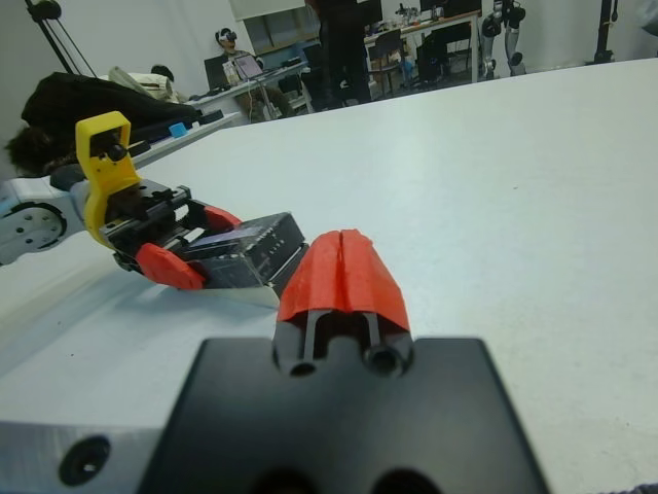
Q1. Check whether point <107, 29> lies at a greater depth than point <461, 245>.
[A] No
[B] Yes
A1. B

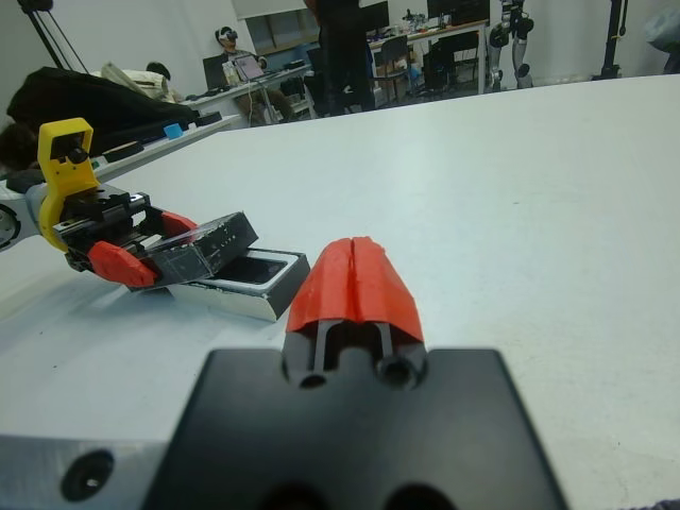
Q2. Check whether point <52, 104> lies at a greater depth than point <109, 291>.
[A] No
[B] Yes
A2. B

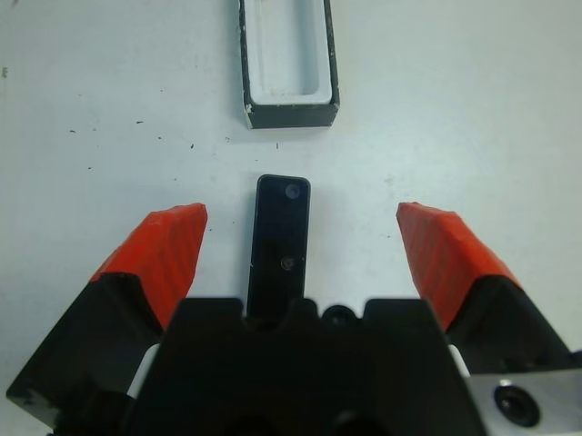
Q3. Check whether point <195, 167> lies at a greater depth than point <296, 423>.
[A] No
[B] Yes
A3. B

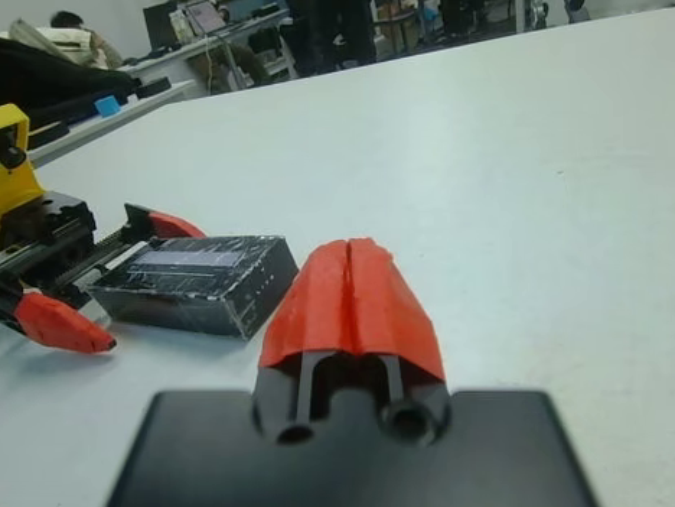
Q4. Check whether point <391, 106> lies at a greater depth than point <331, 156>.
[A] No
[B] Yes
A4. B

